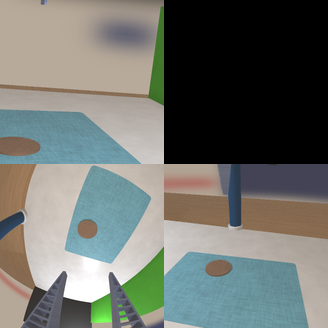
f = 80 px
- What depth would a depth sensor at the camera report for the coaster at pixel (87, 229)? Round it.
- 36 centimetres
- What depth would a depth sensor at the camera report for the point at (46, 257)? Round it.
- 51 centimetres
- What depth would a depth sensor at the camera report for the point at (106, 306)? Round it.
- 69 centimetres
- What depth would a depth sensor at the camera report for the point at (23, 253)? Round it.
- 160 centimetres
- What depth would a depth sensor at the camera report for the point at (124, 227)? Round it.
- 33 centimetres
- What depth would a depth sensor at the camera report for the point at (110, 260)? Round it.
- 46 centimetres
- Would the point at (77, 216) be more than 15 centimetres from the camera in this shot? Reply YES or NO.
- YES
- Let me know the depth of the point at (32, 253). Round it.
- 52 centimetres
